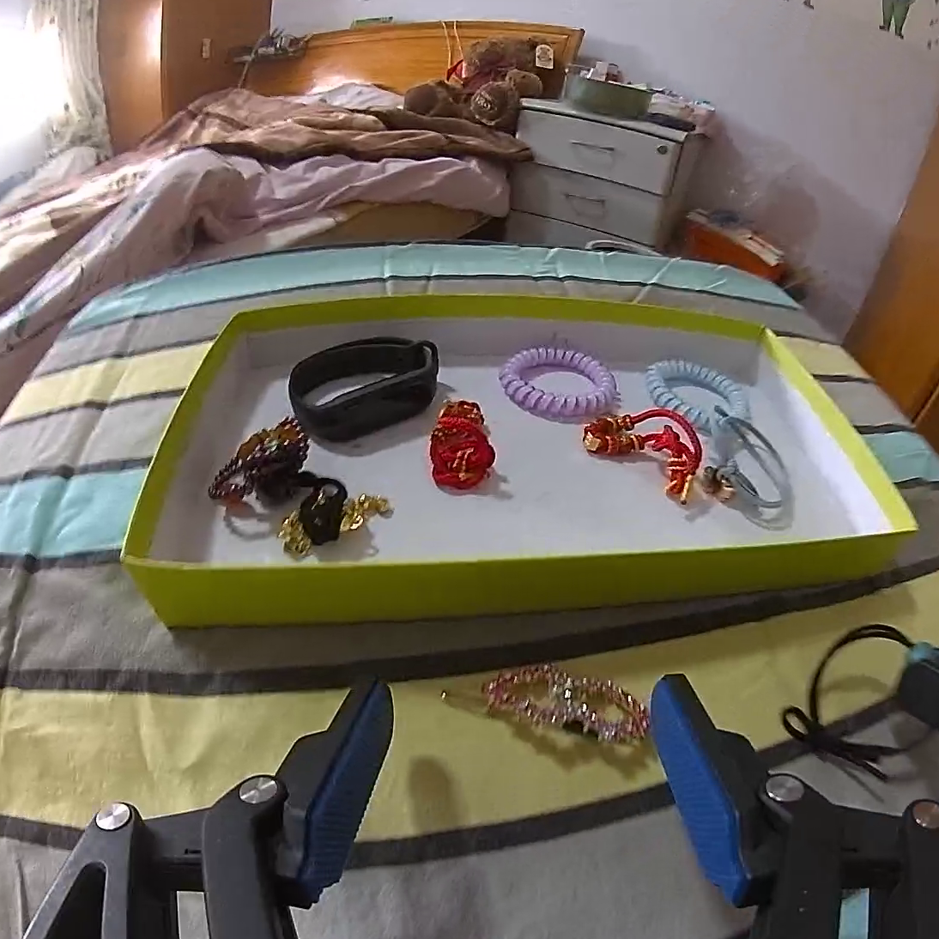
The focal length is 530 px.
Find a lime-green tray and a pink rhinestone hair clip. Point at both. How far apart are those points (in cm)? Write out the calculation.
Lime-green tray: pixel (515, 582), depth ≈ 14.4 cm
Pink rhinestone hair clip: pixel (571, 705), depth ≈ 14.6 cm
Offset in the image plane ≈ 3.9 cm
Depth offset = 14.6 − 14.4 = 0.2 cm
Distance = √(offset in the image plane² + depth offset²) = √(3.9² + 0.2²) = 3.9 cm
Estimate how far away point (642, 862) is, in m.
0.12
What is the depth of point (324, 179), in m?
0.69
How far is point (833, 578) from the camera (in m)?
0.18
